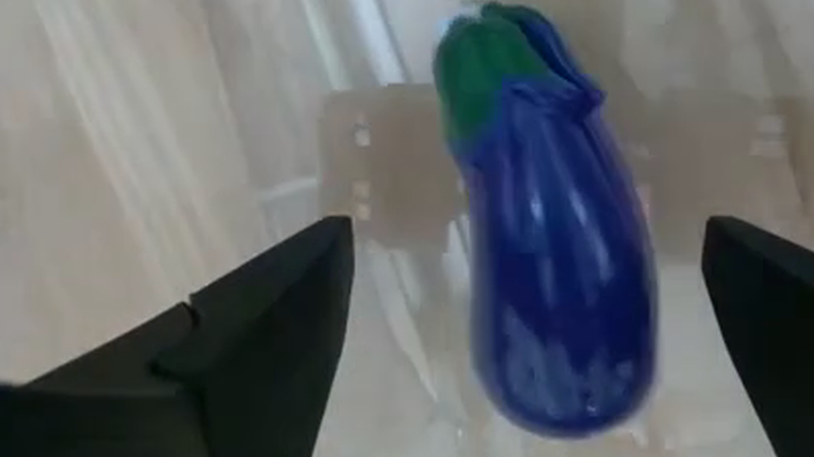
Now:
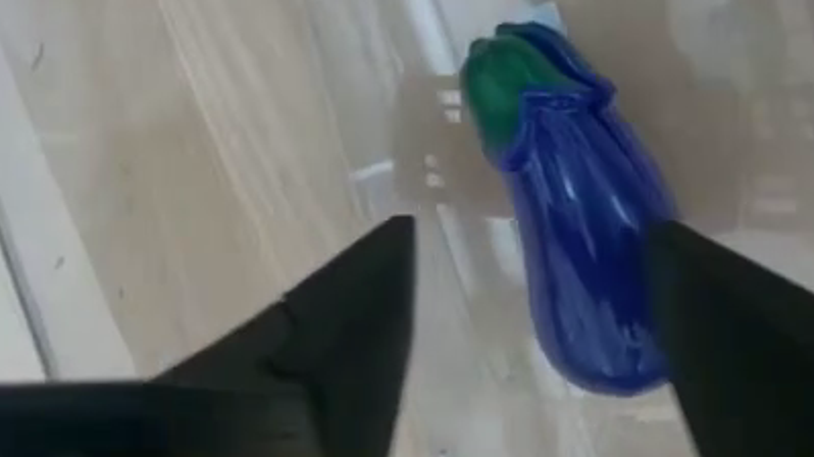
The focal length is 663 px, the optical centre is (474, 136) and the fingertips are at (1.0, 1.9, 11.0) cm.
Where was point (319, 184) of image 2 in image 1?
[225, 206]
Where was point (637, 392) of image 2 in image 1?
[586, 435]
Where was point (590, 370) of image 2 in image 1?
[535, 410]
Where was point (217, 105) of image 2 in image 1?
[106, 118]
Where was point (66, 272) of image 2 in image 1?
out of view
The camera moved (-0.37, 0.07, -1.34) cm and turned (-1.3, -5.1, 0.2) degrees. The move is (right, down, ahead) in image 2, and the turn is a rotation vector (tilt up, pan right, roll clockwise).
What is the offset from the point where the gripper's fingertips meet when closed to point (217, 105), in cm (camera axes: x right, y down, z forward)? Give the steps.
Same point in image 1: (106, 118)
Lens distortion: small
With the camera's turn undone = (106, 118) rotated by (1.3, 5.1, -0.2) degrees = (179, 105)
Parallax in x = 179 - 217 = -38 px
Pixels from centre = 179 - 474 = -295 px
Depth = (focal length * move right - pixels from centre * move ahead) / parallax = (663 * (-0.37) - (-295) * (-1.34)) / (-38) = (-245.31 - 395.3) / (-38) = -640.61 / (-38) = 16.9 cm
Right of the camera = (x - centre x) * depth / focal length = (217 - 474) * 16.9 / 663 = -6.6 cm
Down from the camera = (y - centre y) * depth / focal length = (105 - 136) * 16.9 / 663 = -0.8 cm
Offset = (right, down, depth) - fingertips = (-6.6, -0.8, 16.9) - (1.0, 1.9, 11.0) = (-7.6, -2.7, 5.9) cm
If I closed now, would that point be between the fingertips? no
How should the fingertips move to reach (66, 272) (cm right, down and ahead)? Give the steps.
Same point in image 1: out of view, so can't triangulate
Depth by eye ~ 17.9 cm
Right of the camera ~ -11.2 cm
Down from the camera ~ 3.7 cm
Offset = (right, down, depth) - fingertips = (-11.2, 3.7, 17.9) - (1.0, 1.9, 11.0) = (-12.2, 1.8, 6.9) cm
If I closed now, would that point be between the fingertips? no
